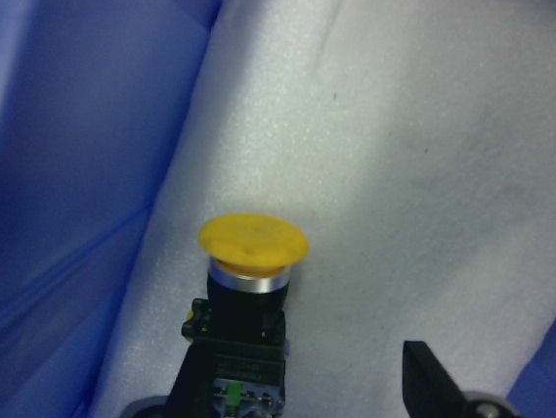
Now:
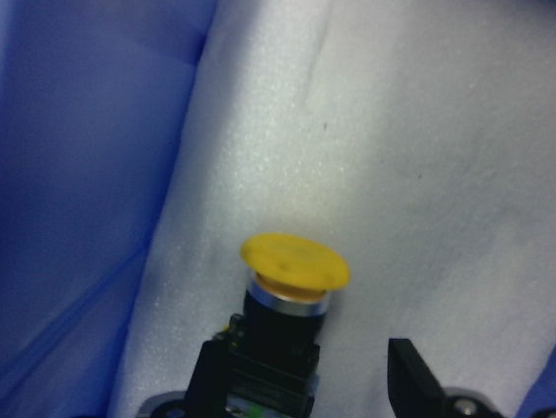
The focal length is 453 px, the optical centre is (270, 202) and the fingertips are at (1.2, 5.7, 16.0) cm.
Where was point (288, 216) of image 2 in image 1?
[294, 183]
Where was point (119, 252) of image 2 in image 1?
[125, 201]
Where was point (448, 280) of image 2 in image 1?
[448, 255]
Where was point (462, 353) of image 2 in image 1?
[459, 329]
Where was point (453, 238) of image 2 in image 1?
[456, 213]
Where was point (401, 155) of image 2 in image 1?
[408, 128]
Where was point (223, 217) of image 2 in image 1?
[228, 181]
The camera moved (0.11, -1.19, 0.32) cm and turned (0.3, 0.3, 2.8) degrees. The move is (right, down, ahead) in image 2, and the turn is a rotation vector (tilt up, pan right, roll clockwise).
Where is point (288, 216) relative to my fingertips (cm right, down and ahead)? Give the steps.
Match in image 1: (294, 183)
Lens distortion: small
Corrected for the turn = (294, 183) rotated by (-0.3, -0.3, -2.8) degrees = (291, 184)
Disparity in y = 184 − 216 = -32 px
Pixels from centre = 184 − 202 = -18 px
Depth = (focal length × move down − pixels from centre × move ahead) ÷ disparity = (453 × (-1.19) − (-18) × 0.32) ÷ (-32) = (-539.07 − (-5.76)) ÷ (-32) = -533.31 ÷ (-32) = 16.7 cm
Right of the camera = (x − centre x) × depth ÷ focal length = (288 − 270) × 16.7 ÷ 453 = 0.7 cm
Down from the camera = (y − centre y) × depth ÷ focal length = (216 − 202) × 16.7 ÷ 453 = 0.5 cm
From the fingertips = (right, down, depth) − fingertips = (0.7, 0.5, 16.7) − (1.2, 5.7, 16.0) = (-0.5, -5.2, 0.7) cm
Would closing now pinch that exact spot? no
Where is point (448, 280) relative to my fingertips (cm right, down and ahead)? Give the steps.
Match in image 1: (448, 255)
Lens distortion: small
Corrected for the turn = (448, 255) rotated by (-0.3, -0.3, -2.8) degrees = (448, 249)
Disparity in y = 249 − 280 = -31 px
Pixels from centre = 249 − 202 = 47 px
Depth = (focal length × move down − pixels from centre × move ahead) ÷ disparity = (453 × (-1.19) − 47 × 0.32) ÷ (-31) = (-539.07 − 15.04) ÷ (-31) = -554.11 ÷ (-31) = 17.9 cm
Right of the camera = (x − centre x) × depth ÷ focal length = (448 − 270) × 17.9 ÷ 453 = 7.0 cm
Down from the camera = (y − centre y) × depth ÷ focal length = (280 − 202) × 17.9 ÷ 453 = 3.1 cm
From the fingertips = (right, down, depth) − fingertips = (7.0, 3.1, 17.9) − (1.2, 5.7, 16.0) = (5.8, -2.6, 1.9) cm
Would closing now pinch that exact spot? no
